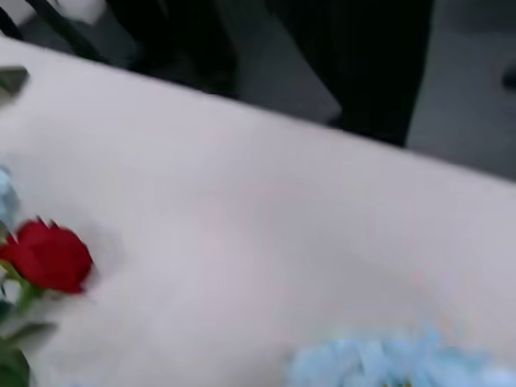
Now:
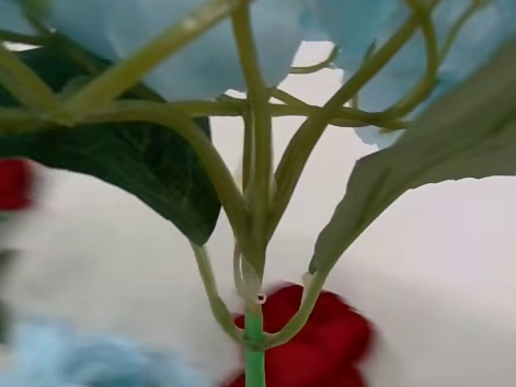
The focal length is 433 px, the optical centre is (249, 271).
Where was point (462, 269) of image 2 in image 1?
out of view
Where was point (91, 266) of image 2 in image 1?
[118, 353]
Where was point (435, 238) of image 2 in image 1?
out of view
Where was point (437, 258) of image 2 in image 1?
out of view
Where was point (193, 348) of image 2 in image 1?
out of view
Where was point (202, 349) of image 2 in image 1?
out of view
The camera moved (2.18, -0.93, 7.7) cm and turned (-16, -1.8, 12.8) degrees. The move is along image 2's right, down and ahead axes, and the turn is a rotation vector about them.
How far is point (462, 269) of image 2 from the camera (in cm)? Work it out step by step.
Match in image 1: out of view, so can't triangulate
Depth by eye ≈ 25.2 cm
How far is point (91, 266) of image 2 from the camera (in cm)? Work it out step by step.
Match in image 1: (118, 353)
Lens distortion: small
Corrected for the turn = (118, 353) rotated by (16, 1.8, -12.8) degrees = (143, 256)
Disparity in x = 143 − 91 = 52 px
Pixels from centre = 143 − 249 = -106 px
Depth = (focal length × move right − pixels from centre × move ahead) ÷ disparity = (433 × 2.18 − (-106) × 7.7) ÷ 52 = (943.94 − (-816.2)) ÷ 52 = 1760.14 ÷ 52 = 33.8 cm
